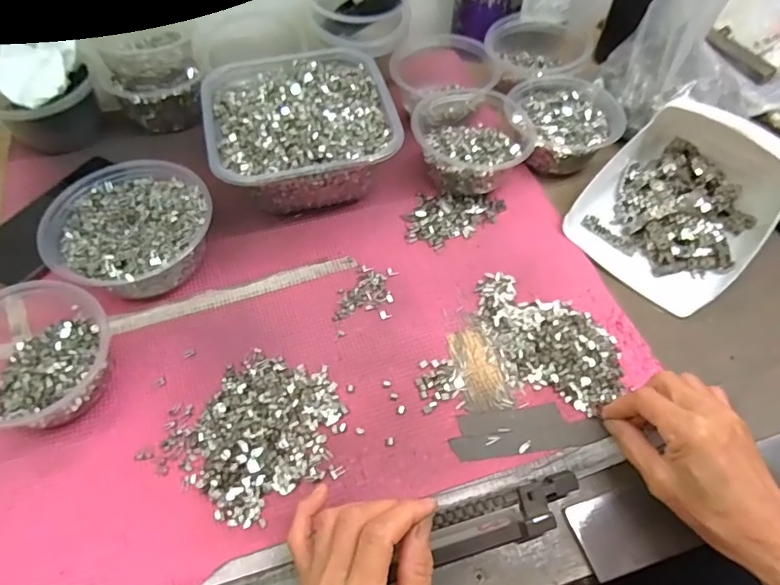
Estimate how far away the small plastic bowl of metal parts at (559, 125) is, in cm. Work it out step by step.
Edge pixels: (515, 103), (620, 104)
Real span ≈ 11.2 cm
Span in the image = √((620 − 515)² + (104 − 103)²) = 105 px
Focal length ≈ 520 px
Distance from the camera = focal length × real span / span in the image = 520 × 11.2 / 105 = 55.5 cm
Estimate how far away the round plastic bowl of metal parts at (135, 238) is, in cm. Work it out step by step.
Edge pixels: (37, 229), (208, 229)
Real span ≈ 15.3 cm
Span in the image = 208 − 37 = 171 px
Distance from the camera = focal length × real span / span in the image = 520 × 15.3 / 171 = 46.5 cm
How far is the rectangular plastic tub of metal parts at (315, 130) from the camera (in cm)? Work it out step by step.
Edge pixels: (203, 130), (404, 130)
Real span ≈ 20.1 cm
Span in the image = 404 − 203 = 201 px
Distance from the camera = focal length × real span / span in the image = 520 × 20.1 / 201 = 52.0 cm
